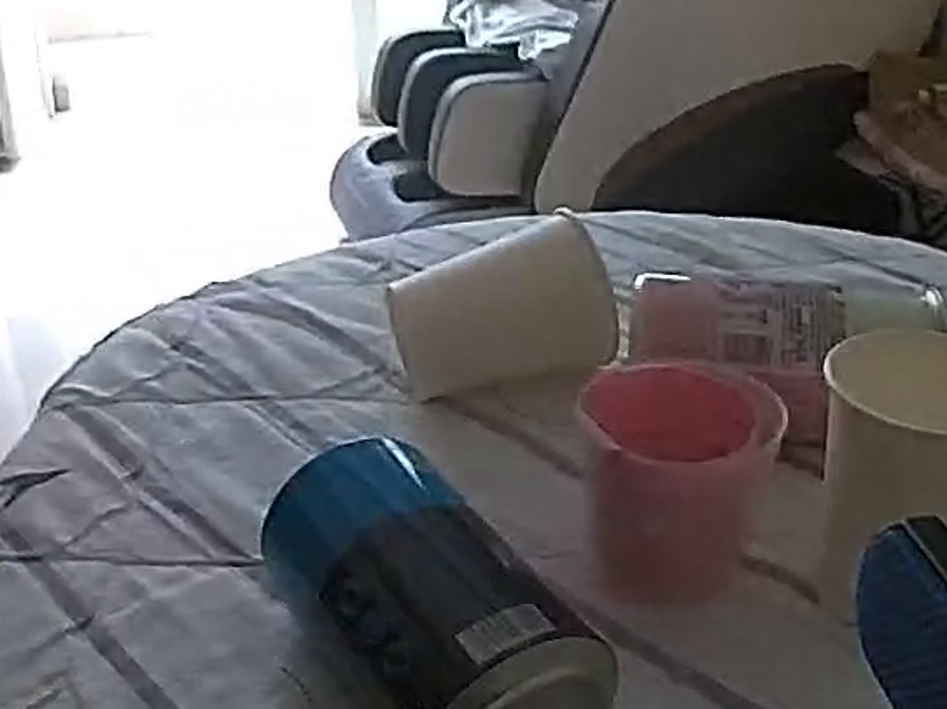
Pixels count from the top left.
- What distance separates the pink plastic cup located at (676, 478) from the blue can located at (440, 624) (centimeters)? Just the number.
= 9.2
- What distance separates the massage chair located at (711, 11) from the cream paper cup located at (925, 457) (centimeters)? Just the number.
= 160.7
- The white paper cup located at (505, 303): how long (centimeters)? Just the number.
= 9.6
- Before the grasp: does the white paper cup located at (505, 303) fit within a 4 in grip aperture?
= Yes
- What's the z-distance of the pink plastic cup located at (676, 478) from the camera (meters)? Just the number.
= 0.314
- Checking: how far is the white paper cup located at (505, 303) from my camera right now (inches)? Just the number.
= 17.8
